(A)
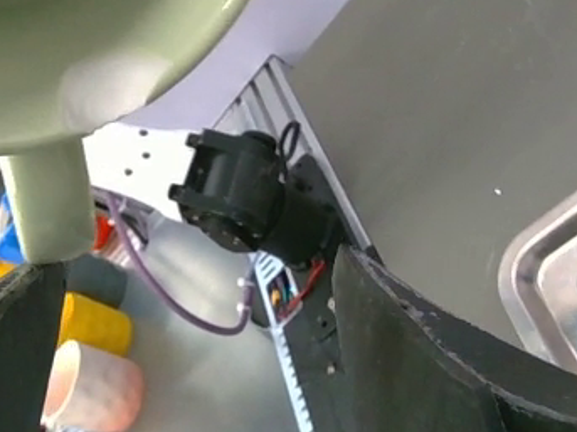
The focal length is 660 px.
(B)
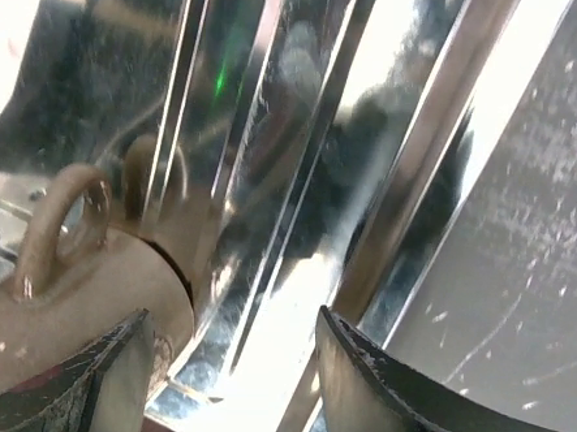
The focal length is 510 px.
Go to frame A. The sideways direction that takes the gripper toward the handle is left.
